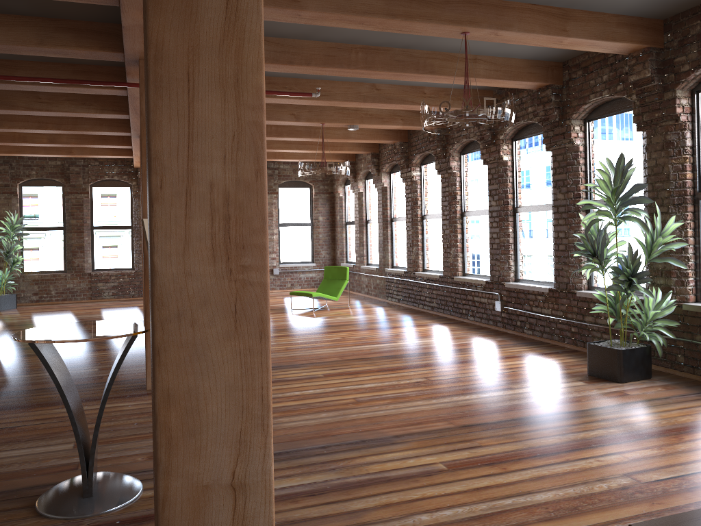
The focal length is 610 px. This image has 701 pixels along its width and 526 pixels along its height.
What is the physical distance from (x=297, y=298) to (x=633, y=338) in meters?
8.38

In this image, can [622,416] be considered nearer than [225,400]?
No

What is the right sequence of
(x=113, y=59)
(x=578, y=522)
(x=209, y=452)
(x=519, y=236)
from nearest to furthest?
(x=209, y=452), (x=578, y=522), (x=113, y=59), (x=519, y=236)

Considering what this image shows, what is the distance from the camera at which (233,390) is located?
1532mm

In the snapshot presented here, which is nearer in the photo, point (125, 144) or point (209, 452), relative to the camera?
point (209, 452)

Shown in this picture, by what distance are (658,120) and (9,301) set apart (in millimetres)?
12503

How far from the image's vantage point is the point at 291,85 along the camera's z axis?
7606 millimetres

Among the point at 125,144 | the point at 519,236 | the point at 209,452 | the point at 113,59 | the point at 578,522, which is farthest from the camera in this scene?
the point at 125,144

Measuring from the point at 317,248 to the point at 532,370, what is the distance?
33.3 feet

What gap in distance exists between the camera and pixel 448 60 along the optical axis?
6.69 m

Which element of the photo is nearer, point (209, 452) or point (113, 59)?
point (209, 452)

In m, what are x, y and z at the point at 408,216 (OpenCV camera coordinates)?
(1.10, -0.34, 11.50)

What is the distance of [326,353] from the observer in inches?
283

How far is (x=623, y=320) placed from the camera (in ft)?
19.2

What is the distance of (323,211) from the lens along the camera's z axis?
15.8m

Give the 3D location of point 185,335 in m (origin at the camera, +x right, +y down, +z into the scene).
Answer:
(-0.41, 0.25, 1.50)

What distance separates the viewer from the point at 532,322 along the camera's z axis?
25.9ft

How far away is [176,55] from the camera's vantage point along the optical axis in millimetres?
1493

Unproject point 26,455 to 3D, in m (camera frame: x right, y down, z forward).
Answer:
(-2.14, 1.45, 4.00)

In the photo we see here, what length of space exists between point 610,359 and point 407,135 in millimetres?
6632

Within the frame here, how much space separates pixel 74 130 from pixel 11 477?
23.0 ft

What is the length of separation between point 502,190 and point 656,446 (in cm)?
506

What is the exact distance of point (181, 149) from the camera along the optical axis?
149 cm
